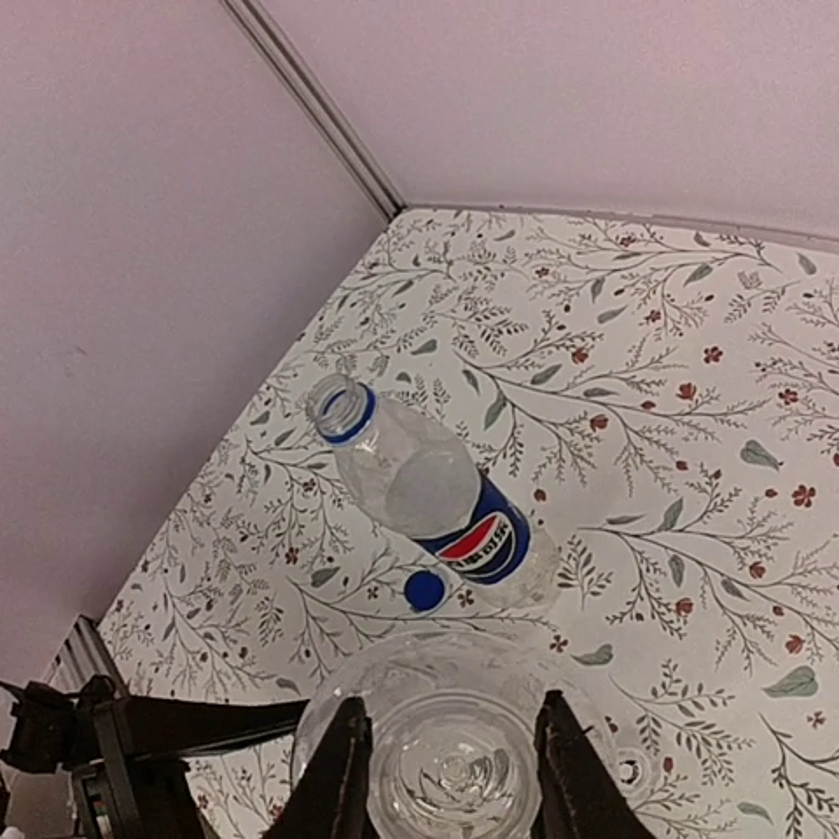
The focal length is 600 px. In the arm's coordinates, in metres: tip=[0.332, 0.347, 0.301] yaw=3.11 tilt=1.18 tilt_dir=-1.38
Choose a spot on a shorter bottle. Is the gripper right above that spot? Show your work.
Shorter bottle: at (411, 472)
Spot straight below the gripper: (681, 773)
Gap right in the picture: about -0.073 m
Gap up in the picture: about 0.135 m
Picture right, in the arm's axes = (cos(yaw), sin(yaw)) = (cos(3.11), sin(3.11)) = (-1.000, 0.032)
Picture up, in the arm's axes = (-sin(yaw), cos(yaw)) = (-0.032, -1.000)
Move = gap right * picture right + gap up * picture up = -0.073 * (-1.000, 0.032) + 0.135 * (-0.032, -1.000) = (0.069, -0.137) m
Goal = tip + move = (0.332, 0.347) + (0.069, -0.137) = (0.401, 0.210) m
Length of the move = sqrt(0.069^2 + (-0.137)^2) = 0.153 m
Lined up (within 0.02 m)? 0.153 >= 0.02, so no
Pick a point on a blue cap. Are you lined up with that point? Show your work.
Blue cap: at (427, 589)
Spot straight below the gripper: (681, 773)
Gap right in the picture: about -0.166 m
Gap up in the picture: about 0.159 m
Picture right, in the arm's axes = (cos(yaw), sin(yaw)) = (cos(3.11), sin(3.11)) = (-1.000, 0.032)
Picture up, in the arm's axes = (-sin(yaw), cos(yaw)) = (-0.032, -1.000)
Move = gap right * picture right + gap up * picture up = -0.166 * (-1.000, 0.032) + 0.159 * (-0.032, -1.000) = (0.161, -0.164) m
Goal = tip + move = (0.332, 0.347) + (0.161, -0.164) = (0.493, 0.183) m
Length of the move = sqrt(0.161^2 + (-0.164)^2) = 0.230 m
Lined up (within 0.02 m)? 0.230 >= 0.02, so no
